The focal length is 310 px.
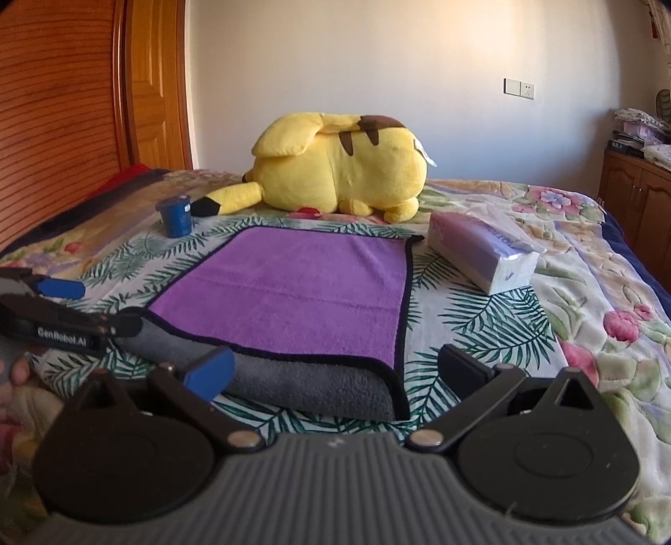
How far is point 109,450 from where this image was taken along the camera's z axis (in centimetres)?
4.2

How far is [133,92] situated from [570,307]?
6.305ft

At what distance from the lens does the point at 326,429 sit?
0.668 ft

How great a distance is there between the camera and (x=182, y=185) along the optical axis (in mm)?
817

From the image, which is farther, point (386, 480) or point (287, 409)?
point (287, 409)

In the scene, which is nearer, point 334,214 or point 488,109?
point 334,214

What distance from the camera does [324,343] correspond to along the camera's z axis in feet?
0.93

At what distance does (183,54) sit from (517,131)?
2.01 m

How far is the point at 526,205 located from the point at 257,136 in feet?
4.93

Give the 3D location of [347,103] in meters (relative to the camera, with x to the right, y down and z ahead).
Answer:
(0.052, -0.903, 1.458)

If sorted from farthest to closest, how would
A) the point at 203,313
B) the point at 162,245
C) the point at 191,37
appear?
the point at 191,37 > the point at 162,245 > the point at 203,313

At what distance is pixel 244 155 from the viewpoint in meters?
1.74

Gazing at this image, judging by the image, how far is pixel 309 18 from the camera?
1235mm

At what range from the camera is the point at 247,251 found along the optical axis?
446 millimetres

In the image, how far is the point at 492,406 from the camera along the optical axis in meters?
0.07

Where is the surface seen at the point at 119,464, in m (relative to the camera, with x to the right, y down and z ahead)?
(-0.042, 0.036, 0.040)

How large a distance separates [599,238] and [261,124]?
1.71 m

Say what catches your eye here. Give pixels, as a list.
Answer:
- wooden wardrobe (63, 117)
